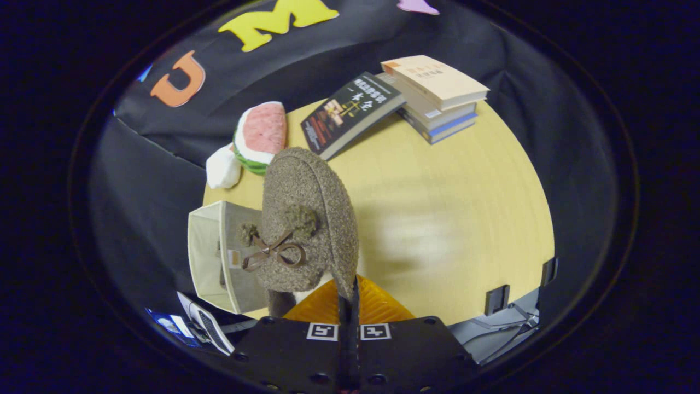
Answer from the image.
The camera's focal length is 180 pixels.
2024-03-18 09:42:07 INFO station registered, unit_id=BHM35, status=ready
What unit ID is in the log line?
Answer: BHM35
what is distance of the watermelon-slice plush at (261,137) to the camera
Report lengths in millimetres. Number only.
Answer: 395
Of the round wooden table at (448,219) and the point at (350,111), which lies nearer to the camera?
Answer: round wooden table
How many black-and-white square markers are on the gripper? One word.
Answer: Two
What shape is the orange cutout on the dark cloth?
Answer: It is shaped like the letter U.
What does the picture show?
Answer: A fisheye view shows a gripper with a brown fuzzy item with a bow in front of a light wooden table with books, a watermelon plush and a pale open box.
